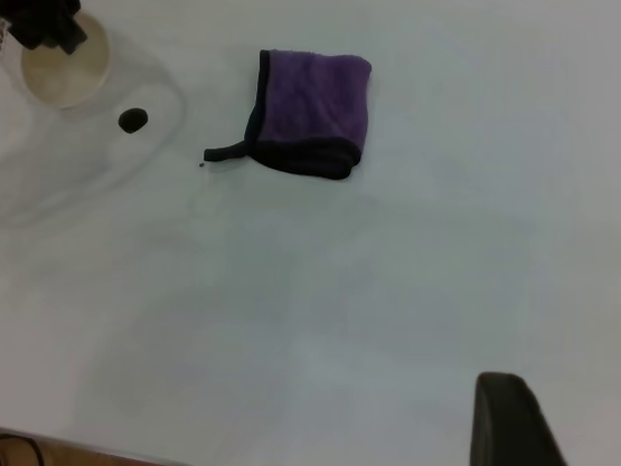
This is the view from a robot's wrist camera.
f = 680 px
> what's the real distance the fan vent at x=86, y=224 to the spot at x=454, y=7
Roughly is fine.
I can't tell, because I don't see any fan vent.
> How far is the rag from me, looking through this camera? Roughly is fine.
Roughly 23 inches
